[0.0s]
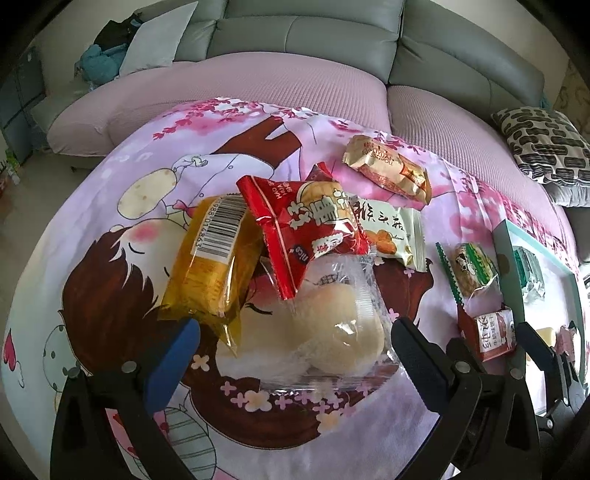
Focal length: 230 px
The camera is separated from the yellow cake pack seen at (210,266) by 4.6 in.
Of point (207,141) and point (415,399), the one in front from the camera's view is point (415,399).
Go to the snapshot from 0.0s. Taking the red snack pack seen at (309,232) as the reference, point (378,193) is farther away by 4.1 in.
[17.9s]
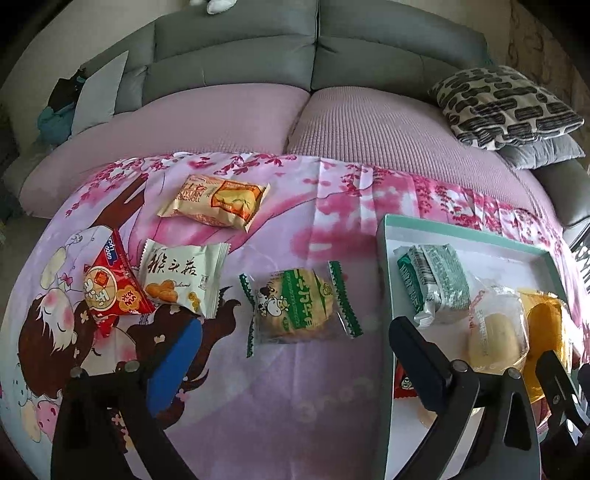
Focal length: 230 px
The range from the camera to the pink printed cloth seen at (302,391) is 5.2 in.
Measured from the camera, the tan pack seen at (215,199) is 7.7 in away.
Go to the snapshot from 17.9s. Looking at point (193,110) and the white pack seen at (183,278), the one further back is point (193,110).
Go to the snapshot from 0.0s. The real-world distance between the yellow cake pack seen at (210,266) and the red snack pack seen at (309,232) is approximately 2.2 in.
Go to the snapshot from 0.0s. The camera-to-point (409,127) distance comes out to 14.6 in.
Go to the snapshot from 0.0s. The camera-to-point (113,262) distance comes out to 5.8 in.
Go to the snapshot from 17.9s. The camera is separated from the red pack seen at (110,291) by 5.1 in.
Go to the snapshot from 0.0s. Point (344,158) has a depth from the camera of 8.2 in.
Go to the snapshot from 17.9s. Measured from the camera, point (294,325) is 5.6 in away.
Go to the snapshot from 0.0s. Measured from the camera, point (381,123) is 14.8 in away.
